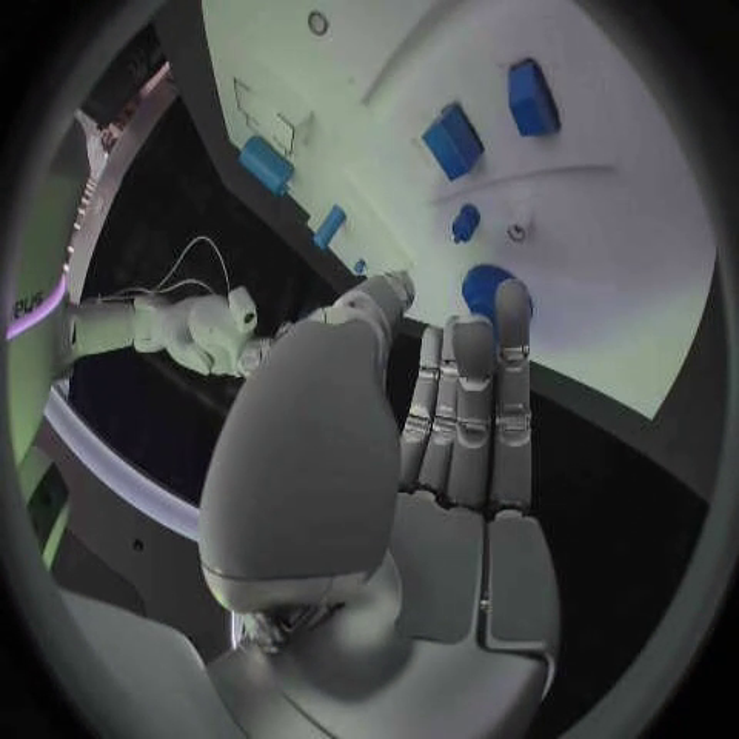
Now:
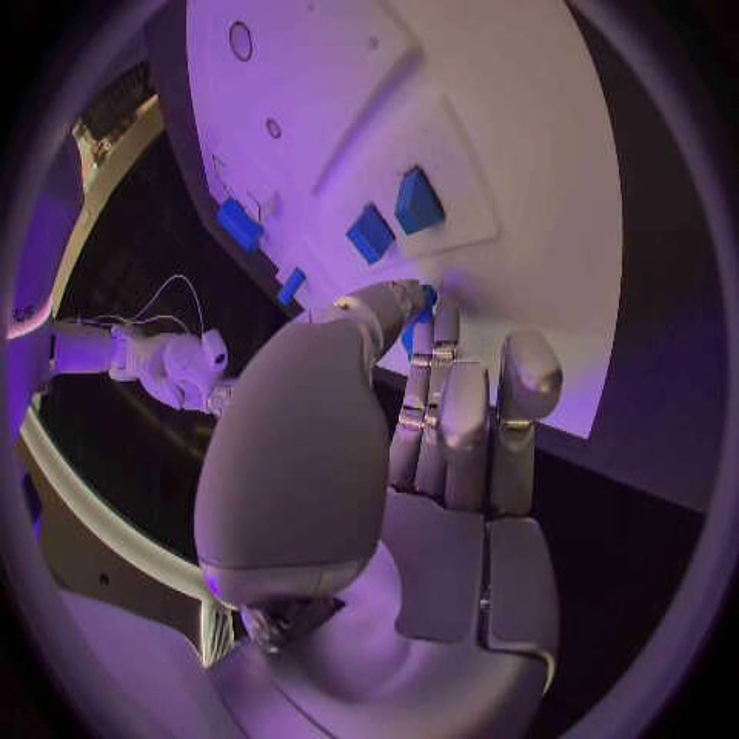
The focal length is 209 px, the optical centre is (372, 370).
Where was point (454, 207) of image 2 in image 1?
[573, 118]
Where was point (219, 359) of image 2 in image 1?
[248, 318]
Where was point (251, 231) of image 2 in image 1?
[279, 171]
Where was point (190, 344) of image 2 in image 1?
[216, 306]
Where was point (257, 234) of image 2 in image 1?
[286, 174]
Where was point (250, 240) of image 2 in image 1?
[277, 182]
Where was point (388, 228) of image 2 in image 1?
[476, 136]
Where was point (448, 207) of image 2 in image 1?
[565, 116]
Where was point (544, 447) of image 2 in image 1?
[600, 421]
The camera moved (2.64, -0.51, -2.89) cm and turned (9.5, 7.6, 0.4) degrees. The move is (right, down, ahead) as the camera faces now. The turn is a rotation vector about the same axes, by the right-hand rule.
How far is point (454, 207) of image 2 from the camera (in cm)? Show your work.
In image 1: (573, 118)
Lens distortion: too large to triangulate
Estimated depth ≈ 7.8 cm
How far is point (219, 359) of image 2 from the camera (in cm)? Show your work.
In image 1: (248, 318)
Lens distortion: too large to triangulate
Estimated depth ≈ 31.3 cm
